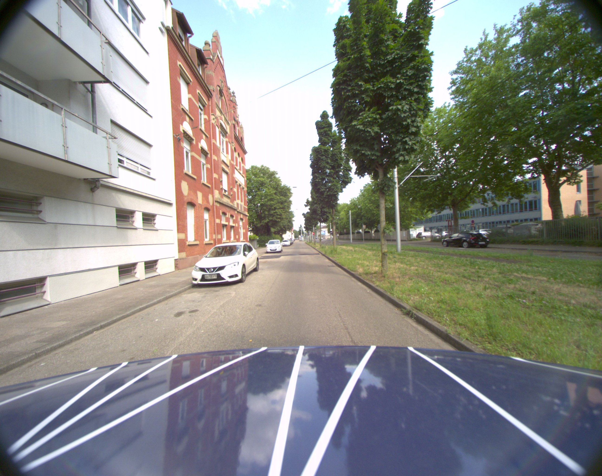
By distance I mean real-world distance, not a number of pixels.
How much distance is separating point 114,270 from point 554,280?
1370 cm

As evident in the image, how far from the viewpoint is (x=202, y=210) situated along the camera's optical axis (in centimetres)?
1425

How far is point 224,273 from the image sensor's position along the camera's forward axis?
23.6ft

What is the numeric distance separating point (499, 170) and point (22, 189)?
3074 cm

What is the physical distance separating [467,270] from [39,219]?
44.5 feet

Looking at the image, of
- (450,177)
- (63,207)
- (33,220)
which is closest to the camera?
(33,220)

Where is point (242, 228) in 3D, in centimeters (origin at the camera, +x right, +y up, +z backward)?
(-705, 138, -2500)

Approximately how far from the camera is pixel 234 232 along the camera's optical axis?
2071 centimetres

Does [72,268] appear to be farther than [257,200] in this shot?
No

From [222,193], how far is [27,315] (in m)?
14.3

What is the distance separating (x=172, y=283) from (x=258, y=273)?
3.77 meters

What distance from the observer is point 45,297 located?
5377mm

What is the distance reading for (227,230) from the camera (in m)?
18.6

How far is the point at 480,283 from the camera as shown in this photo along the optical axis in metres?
6.22

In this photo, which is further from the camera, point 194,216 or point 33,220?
point 194,216

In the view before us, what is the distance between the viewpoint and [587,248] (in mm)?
14235

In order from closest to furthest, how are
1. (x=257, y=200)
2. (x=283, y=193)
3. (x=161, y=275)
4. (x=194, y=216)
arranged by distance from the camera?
(x=161, y=275), (x=194, y=216), (x=257, y=200), (x=283, y=193)

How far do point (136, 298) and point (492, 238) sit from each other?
28886mm

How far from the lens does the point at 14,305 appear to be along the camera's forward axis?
4.84 m

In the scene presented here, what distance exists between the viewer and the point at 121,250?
7.71m

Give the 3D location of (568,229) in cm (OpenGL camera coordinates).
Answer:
(2006, 78, -1594)

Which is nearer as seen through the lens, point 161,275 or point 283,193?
point 161,275

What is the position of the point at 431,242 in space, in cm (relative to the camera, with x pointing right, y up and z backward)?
(1883, -31, -3084)
